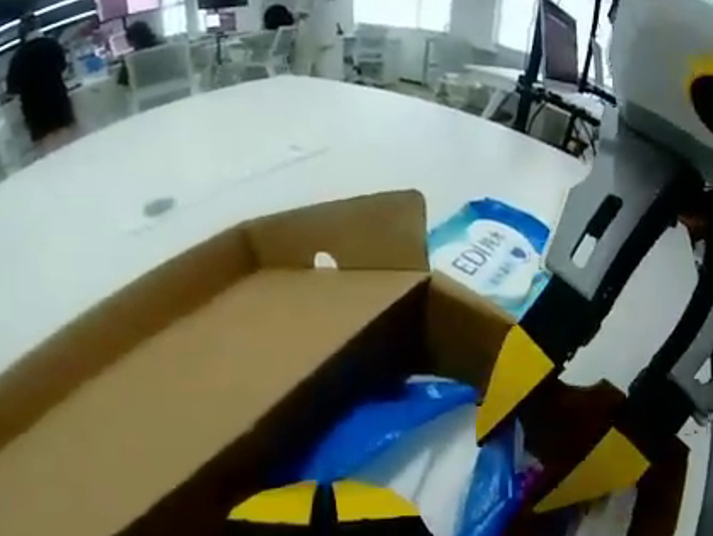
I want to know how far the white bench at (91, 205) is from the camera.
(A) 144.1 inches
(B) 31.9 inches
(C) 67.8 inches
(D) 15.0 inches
D
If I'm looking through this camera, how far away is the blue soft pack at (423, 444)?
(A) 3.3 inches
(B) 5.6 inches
B
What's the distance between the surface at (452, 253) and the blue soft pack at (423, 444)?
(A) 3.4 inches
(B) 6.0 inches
B
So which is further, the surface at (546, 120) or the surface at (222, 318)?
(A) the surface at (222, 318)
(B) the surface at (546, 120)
B
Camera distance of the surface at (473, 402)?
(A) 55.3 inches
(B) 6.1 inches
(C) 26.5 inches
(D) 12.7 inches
B
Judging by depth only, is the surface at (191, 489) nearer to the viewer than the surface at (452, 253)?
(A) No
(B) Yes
B
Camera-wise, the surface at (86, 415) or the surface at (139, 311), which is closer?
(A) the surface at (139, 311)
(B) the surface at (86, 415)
B
